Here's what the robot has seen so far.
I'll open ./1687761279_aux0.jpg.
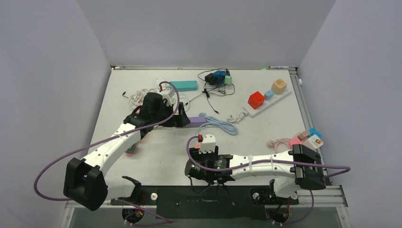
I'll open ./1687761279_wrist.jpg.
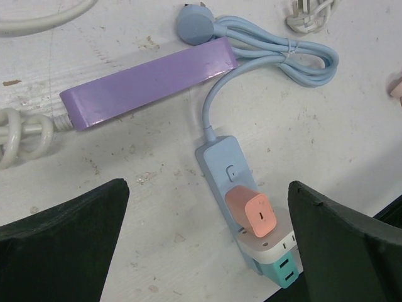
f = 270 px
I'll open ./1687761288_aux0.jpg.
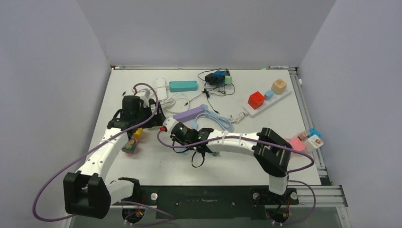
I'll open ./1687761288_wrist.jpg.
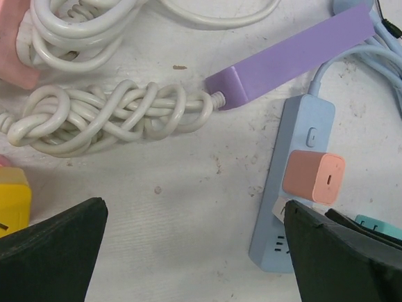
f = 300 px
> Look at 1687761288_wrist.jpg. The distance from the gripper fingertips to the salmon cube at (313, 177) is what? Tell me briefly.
My estimate: 134 mm.
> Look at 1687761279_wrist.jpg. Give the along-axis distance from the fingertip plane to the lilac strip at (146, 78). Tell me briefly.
About 108 mm along the axis.
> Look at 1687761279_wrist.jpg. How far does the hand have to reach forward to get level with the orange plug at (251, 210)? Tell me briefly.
Approx. 43 mm.
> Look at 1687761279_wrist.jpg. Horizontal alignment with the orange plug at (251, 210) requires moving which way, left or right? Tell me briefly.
Confirmed: right.
